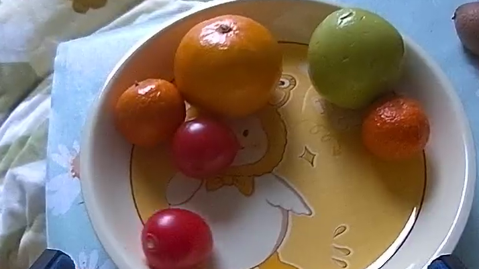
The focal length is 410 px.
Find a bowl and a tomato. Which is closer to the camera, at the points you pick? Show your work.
Bowl: pixel (449, 155), depth: about 19.5 cm
Tomato: pixel (177, 239), depth: about 16.9 cm
Depths: 16.9 < 19.5
Closer: tomato
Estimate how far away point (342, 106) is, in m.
0.218
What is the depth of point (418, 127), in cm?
19.5
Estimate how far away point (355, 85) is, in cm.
20.5
